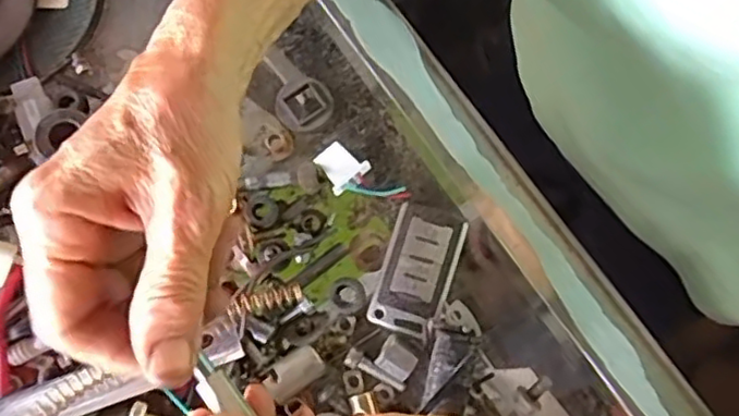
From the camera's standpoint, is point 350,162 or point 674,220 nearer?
point 350,162

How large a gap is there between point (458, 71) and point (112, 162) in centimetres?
114.0

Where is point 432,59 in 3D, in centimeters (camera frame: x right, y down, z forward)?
(3.2, -7.5, 35.6)

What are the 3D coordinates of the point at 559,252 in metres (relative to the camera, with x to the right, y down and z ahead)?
(0.090, 0.021, 0.333)

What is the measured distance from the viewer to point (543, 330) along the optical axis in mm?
317

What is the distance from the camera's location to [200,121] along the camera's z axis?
0.782 feet

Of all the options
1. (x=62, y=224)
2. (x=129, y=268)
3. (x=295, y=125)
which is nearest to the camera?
(x=62, y=224)

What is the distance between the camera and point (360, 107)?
1.127 ft

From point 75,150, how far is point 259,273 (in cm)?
10.6

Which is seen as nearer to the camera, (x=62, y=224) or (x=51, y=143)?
(x=62, y=224)

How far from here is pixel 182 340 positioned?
234 mm

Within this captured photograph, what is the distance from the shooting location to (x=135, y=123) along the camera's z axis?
234mm

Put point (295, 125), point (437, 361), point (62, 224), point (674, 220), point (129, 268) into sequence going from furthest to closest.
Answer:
point (674, 220) > point (295, 125) > point (437, 361) > point (129, 268) > point (62, 224)

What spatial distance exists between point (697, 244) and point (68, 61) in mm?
413

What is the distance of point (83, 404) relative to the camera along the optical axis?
287 mm

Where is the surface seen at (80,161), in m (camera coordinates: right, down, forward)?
(-0.093, -0.015, 0.227)

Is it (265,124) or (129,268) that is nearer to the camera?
(129,268)

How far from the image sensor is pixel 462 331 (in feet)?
0.990

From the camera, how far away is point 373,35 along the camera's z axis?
35.8 centimetres

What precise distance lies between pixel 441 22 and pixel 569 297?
104.9 centimetres

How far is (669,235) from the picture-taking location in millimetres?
519

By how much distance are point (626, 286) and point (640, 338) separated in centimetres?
38.6

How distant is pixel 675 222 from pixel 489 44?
880 mm
